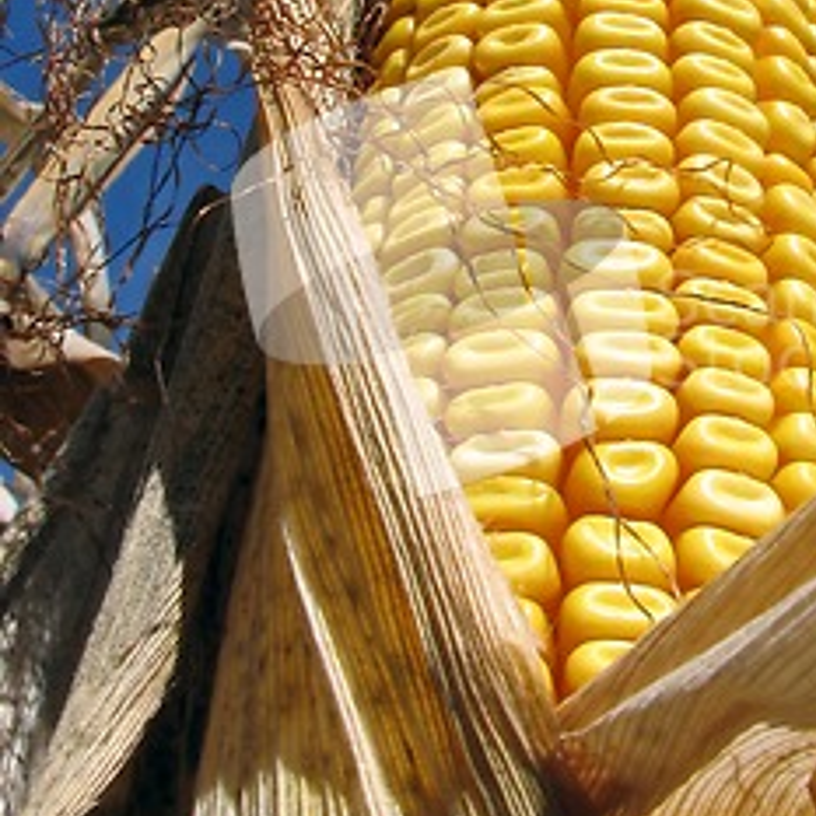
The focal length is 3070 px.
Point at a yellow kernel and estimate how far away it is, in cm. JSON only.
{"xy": [502, 358], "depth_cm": 27.4}
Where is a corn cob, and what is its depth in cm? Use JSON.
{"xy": [621, 145], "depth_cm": 29.7}
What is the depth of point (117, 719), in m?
0.260
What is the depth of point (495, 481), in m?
0.264
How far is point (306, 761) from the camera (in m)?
0.236
